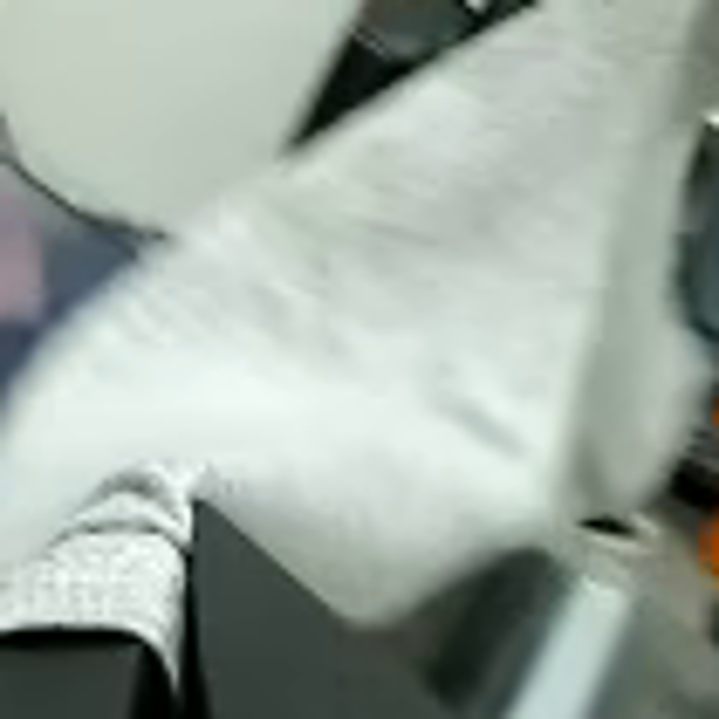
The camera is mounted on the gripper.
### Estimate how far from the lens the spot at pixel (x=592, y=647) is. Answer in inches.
49.8 inches

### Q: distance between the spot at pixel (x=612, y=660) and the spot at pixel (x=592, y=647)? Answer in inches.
0.7 inches

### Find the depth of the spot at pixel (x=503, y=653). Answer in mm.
1206 millimeters

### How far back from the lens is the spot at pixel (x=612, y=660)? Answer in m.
1.266 meters

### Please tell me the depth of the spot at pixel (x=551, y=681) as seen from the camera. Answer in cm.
120.3 centimeters

